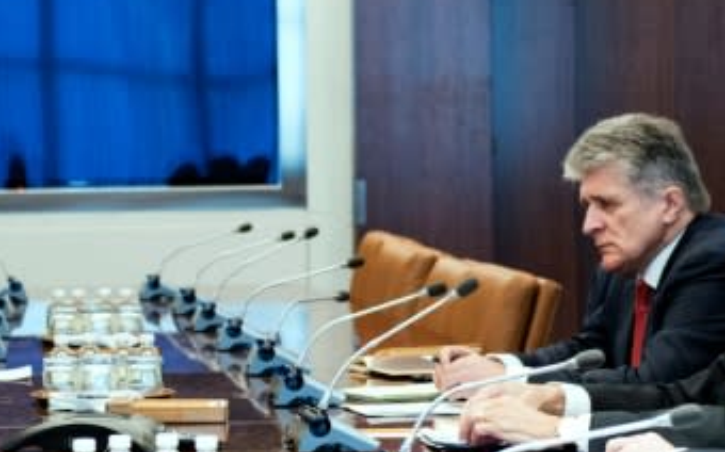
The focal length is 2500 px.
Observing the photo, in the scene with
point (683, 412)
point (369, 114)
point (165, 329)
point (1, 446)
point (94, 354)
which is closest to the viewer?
point (683, 412)

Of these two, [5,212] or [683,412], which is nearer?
[683,412]

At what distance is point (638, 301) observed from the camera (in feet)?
18.5

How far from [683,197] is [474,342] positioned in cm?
121

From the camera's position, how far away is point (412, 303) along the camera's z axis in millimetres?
7218

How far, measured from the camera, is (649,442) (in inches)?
145

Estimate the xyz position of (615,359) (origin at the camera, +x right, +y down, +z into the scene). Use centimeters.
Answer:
(58, 31, 579)

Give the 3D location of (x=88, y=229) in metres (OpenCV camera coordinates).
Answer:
(-1.02, 0.01, 9.32)

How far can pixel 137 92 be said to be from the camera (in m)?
9.57

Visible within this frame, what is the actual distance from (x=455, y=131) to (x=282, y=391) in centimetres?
451

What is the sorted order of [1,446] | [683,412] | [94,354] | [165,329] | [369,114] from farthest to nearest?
[369,114] > [165,329] > [94,354] > [1,446] > [683,412]

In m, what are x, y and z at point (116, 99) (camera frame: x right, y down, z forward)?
(-0.94, -0.49, 9.55)

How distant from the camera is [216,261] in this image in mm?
9023

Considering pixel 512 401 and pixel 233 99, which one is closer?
pixel 512 401

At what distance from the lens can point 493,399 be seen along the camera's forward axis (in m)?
4.26

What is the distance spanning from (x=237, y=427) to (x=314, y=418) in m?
0.41

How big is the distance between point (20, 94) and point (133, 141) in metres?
0.47

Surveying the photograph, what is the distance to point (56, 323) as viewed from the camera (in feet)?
21.1

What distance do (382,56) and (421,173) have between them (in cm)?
45

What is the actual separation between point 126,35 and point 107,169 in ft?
1.69

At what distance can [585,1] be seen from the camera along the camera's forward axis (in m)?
9.52

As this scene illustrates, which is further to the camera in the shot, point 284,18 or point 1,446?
point 284,18

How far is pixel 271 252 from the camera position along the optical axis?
9.18 metres
